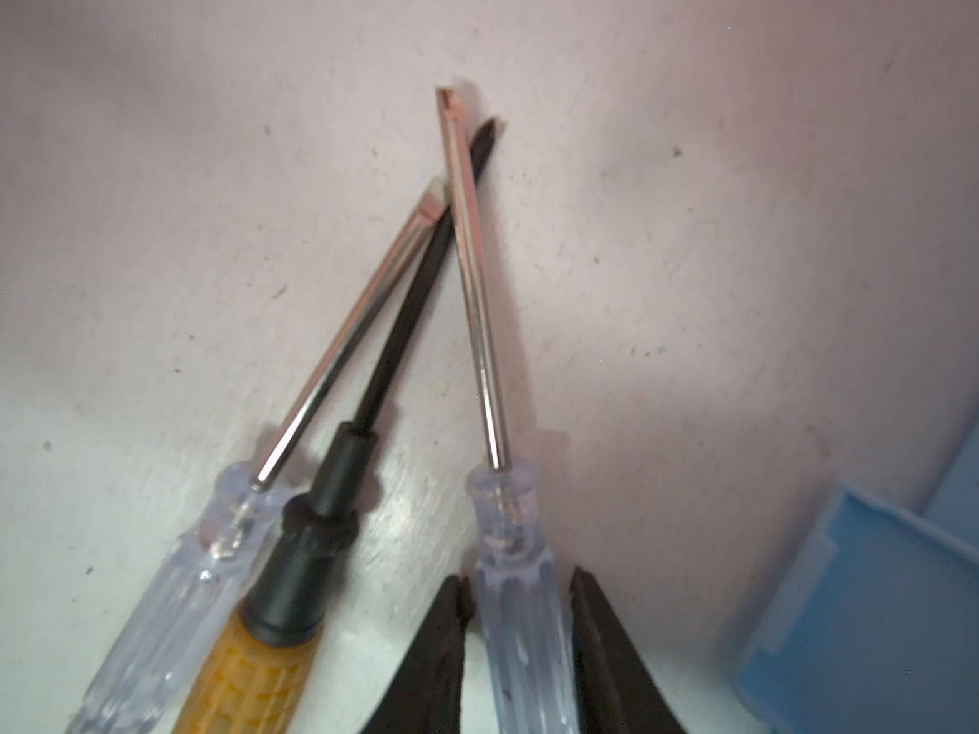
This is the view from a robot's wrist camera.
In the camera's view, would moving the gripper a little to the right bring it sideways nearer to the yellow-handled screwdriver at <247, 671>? No
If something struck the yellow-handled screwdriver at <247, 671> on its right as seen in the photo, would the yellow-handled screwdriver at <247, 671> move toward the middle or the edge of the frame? The edge
